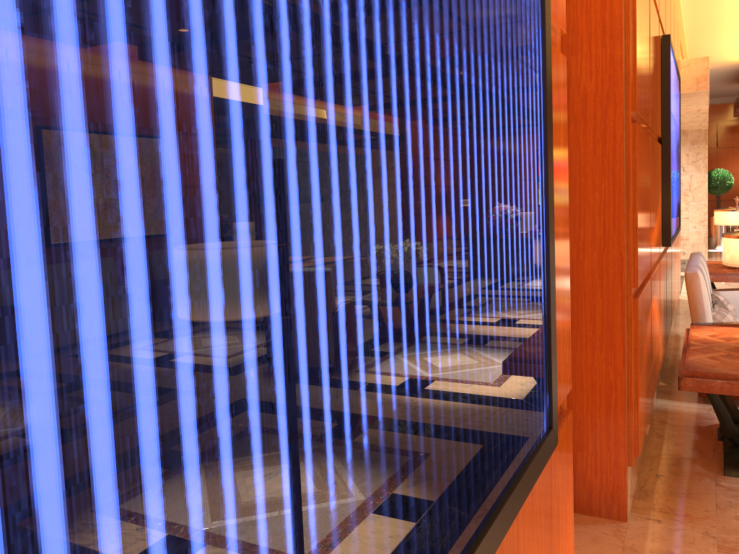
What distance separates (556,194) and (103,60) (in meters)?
1.16

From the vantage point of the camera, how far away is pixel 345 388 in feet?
1.46

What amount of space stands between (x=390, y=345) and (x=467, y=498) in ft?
0.86

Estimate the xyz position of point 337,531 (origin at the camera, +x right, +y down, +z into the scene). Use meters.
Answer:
(-0.02, 0.19, 0.43)

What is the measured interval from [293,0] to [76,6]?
6.3 inches

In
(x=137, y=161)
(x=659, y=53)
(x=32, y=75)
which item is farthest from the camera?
(x=659, y=53)

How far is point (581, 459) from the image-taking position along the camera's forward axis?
9.98 feet

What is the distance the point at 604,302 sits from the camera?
2931 mm

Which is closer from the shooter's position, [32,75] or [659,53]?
[32,75]

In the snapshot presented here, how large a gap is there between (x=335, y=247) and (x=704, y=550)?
2.99m

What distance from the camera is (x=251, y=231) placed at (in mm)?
352

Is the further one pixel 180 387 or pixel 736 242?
pixel 736 242

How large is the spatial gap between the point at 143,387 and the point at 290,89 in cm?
19

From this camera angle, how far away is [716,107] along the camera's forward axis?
1935cm

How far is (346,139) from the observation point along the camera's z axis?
0.44 m

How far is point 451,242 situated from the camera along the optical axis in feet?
2.06

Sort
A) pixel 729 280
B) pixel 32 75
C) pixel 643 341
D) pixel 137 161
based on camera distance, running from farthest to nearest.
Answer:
pixel 729 280 → pixel 643 341 → pixel 137 161 → pixel 32 75

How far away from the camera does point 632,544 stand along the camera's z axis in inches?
110

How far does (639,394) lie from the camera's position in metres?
2.97

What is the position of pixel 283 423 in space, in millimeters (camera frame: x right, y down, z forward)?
(-51, 102, 379)

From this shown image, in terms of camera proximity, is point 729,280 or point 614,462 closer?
point 614,462

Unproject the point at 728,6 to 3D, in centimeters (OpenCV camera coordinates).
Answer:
(531, -363, 945)

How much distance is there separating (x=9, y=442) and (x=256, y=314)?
147 millimetres
